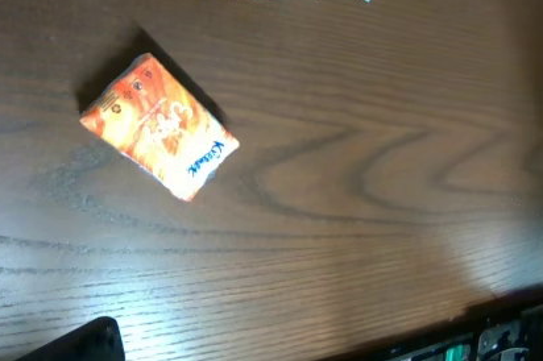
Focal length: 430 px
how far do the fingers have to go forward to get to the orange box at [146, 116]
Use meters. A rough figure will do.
It's 0.16 meters.
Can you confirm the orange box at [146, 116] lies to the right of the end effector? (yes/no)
no
